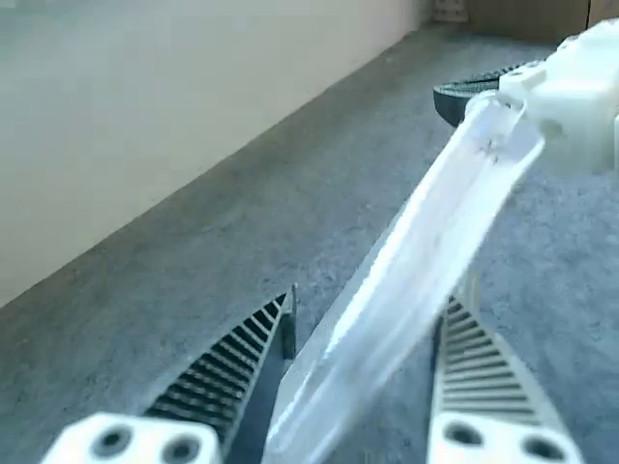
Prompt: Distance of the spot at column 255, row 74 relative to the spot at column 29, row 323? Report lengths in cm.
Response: 45.0cm.

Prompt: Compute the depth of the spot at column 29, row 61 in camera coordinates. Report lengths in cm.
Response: 46.8cm.

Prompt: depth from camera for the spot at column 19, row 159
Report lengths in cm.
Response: 49.7cm.

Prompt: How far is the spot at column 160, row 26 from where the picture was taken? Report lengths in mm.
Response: 537mm.

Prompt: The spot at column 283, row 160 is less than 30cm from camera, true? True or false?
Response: False.

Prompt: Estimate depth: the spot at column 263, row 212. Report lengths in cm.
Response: 56.1cm.

